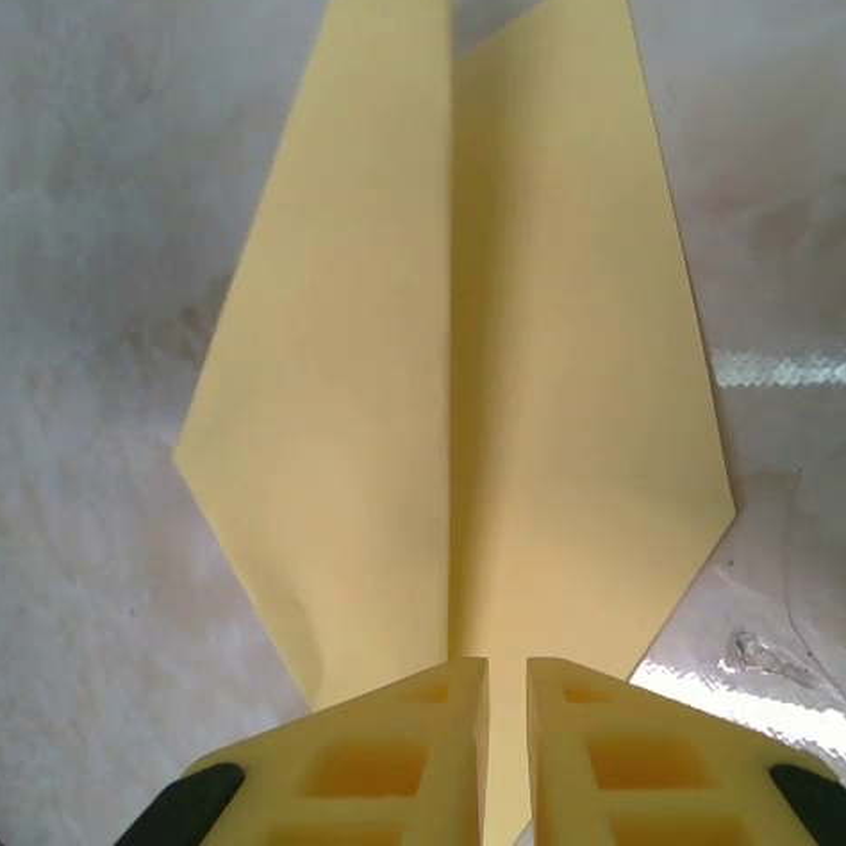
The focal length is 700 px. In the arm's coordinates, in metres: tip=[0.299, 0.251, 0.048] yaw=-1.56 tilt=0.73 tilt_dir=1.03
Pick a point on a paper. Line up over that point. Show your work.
Paper: pixel (586, 484)
Where the gripper would land: (645, 605)
Error right in the picture ≈ -0.012 m
Error up in the picture ≈ 0.021 m
Picture right, in the arm's axes = (cos(yaw), sin(yaw)) = (cos(-1.56), sin(-1.56)) = (0.011, -1.000)
Picture up, in the arm's axes = (-sin(yaw), cos(yaw)) = (1.000, 0.011)
Move = error right × picture right + error up × picture up = -0.012 × (0.011, -1.000) + 0.021 × (1.000, 0.011) = (0.021, 0.012) m
Goal = tip + move = (0.299, 0.251) + (0.021, 0.012) = (0.320, 0.263) m
Length of the move = √(0.021² + 0.012²) = 0.024 m
Lined up before moving (within 0.02 m)? 0.024 ≥ 0.02, so no
